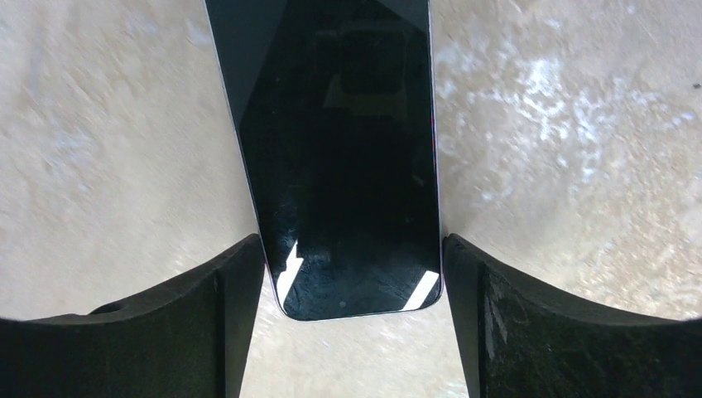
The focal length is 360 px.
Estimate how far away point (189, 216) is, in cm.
15.0
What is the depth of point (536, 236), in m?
0.15
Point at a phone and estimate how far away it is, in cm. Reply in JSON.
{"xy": [328, 62], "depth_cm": 12.2}
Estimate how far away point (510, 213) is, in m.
0.15
